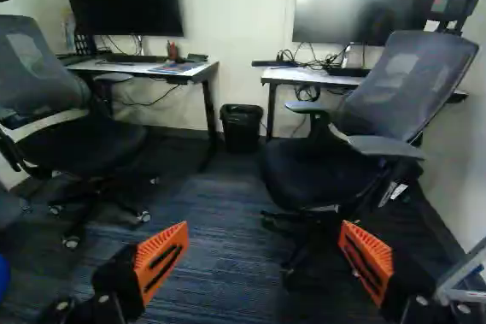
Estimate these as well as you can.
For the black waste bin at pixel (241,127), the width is 0.3m.
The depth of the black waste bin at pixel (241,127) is 1.8m.
